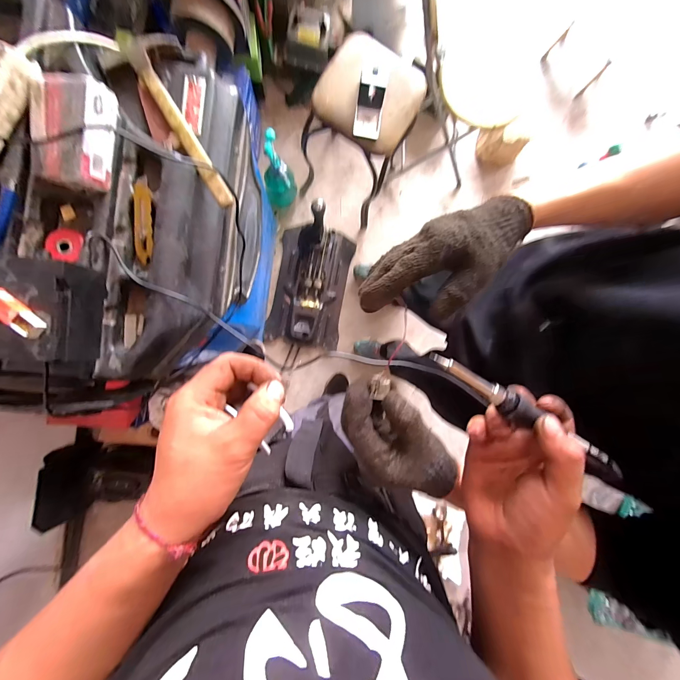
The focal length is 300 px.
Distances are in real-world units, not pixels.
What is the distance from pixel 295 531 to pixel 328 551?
0.107 ft

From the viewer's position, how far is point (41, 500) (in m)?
1.043

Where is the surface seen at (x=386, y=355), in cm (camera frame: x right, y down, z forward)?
(18.3, 6.3, 120.7)

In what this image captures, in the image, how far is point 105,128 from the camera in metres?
0.455

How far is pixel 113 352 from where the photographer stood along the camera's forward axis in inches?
19.99

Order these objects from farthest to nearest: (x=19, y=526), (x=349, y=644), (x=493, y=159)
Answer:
(x=493, y=159) > (x=19, y=526) > (x=349, y=644)

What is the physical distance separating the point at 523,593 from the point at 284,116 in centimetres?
166.0

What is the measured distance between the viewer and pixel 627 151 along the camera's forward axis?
58.74 inches

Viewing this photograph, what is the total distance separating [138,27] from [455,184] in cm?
123.1

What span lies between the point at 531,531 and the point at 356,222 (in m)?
1.313

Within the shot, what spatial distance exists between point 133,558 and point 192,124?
67.6 cm

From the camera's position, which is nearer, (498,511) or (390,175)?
(498,511)

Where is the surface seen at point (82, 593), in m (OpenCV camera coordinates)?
(-0.162, 0.159, 0.191)

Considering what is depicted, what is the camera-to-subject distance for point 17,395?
0.517 meters

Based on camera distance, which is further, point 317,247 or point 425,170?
point 425,170

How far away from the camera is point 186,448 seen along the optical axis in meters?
0.201

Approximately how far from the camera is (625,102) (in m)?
1.402

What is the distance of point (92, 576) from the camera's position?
193mm

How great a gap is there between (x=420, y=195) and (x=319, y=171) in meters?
0.475

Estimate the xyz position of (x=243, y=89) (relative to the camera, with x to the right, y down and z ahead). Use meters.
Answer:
(-0.342, -0.886, 1.077)

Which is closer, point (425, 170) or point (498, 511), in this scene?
point (498, 511)

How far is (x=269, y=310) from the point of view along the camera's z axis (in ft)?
4.337

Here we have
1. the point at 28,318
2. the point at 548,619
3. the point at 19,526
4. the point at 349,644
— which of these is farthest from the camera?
the point at 19,526
